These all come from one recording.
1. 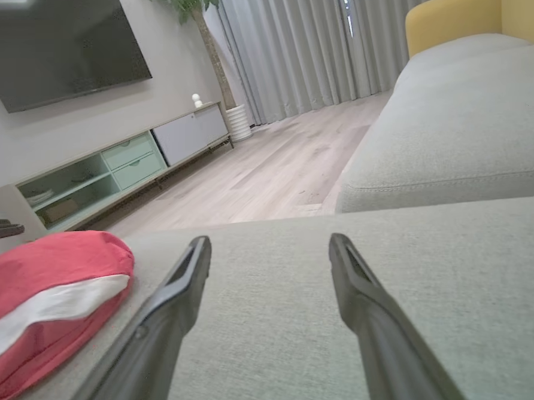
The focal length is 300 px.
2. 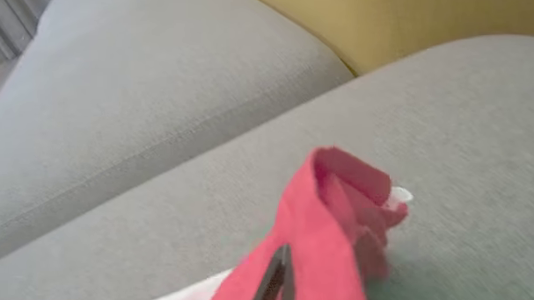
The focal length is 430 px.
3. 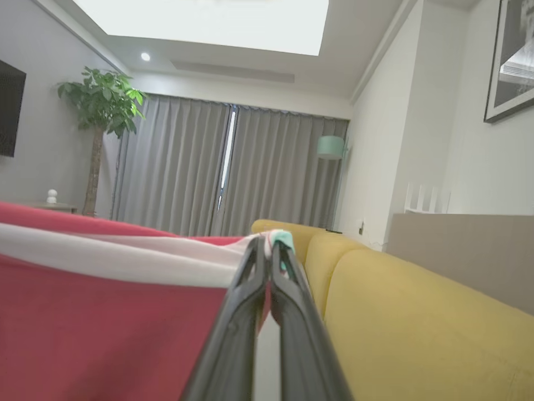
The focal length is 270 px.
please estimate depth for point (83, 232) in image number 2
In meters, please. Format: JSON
{"result_m": 0.31}
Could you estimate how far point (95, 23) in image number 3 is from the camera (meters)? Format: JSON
{"result_m": 2.88}
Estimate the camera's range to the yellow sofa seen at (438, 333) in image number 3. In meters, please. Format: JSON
{"result_m": 0.48}
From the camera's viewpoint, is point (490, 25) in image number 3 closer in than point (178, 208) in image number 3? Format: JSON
{"result": true}
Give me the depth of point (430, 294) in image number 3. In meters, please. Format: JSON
{"result_m": 0.62}
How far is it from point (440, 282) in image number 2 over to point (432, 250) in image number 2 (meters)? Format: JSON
{"result_m": 0.02}
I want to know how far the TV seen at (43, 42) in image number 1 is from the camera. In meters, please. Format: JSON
{"result_m": 1.99}
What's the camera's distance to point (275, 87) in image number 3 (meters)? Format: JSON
{"result_m": 3.59}
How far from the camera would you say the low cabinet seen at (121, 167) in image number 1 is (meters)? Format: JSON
{"result_m": 2.10}
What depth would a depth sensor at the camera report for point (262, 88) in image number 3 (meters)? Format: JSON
{"result_m": 3.61}
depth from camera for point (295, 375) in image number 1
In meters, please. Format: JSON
{"result_m": 0.16}
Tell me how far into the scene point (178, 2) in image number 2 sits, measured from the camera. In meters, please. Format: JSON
{"result_m": 0.91}
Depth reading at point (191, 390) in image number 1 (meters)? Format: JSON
{"result_m": 0.18}
